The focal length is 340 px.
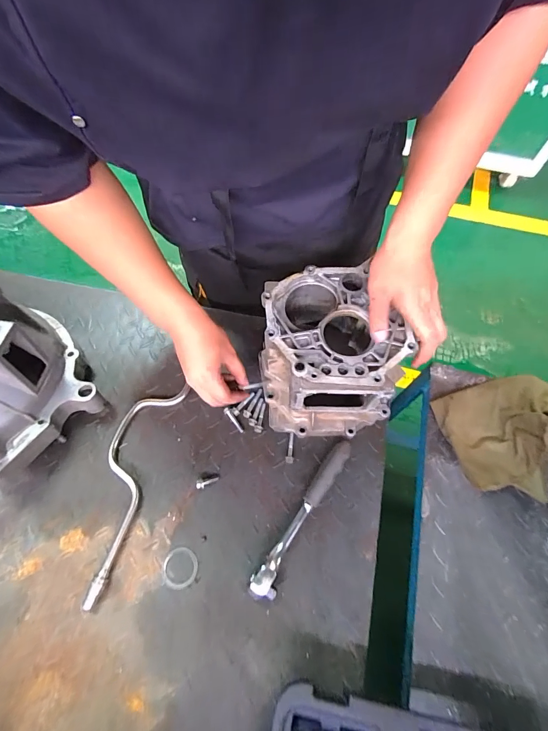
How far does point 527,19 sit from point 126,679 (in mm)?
821

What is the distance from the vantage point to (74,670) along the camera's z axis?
44.1 cm

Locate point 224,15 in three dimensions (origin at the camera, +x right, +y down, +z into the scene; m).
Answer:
(-0.028, -0.196, 0.192)

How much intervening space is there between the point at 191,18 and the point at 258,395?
1.485 feet

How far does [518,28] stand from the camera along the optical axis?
11.81 inches

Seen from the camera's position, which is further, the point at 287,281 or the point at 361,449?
the point at 361,449

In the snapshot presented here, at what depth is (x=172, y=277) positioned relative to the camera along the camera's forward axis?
1.448ft

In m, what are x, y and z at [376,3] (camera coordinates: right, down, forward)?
(0.064, -0.226, 0.214)

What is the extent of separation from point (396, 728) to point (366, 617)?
10.3 centimetres

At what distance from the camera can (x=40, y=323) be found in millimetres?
545

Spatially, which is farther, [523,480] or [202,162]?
[523,480]

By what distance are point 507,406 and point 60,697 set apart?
74.7cm

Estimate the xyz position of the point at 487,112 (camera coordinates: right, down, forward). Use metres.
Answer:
(0.211, -0.249, 0.338)

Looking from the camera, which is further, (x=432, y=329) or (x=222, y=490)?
(x=222, y=490)

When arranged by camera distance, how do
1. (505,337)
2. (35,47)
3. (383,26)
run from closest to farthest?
(35,47) < (383,26) < (505,337)

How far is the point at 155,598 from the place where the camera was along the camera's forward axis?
0.473 meters

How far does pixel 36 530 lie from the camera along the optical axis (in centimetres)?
51.0

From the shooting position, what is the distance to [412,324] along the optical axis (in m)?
0.406

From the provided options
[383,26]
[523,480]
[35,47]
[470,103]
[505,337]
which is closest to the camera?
[35,47]

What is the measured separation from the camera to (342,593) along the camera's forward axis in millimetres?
472

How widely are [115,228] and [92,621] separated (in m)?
0.514

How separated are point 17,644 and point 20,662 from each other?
0.021 meters

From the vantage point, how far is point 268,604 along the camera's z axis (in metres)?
0.470
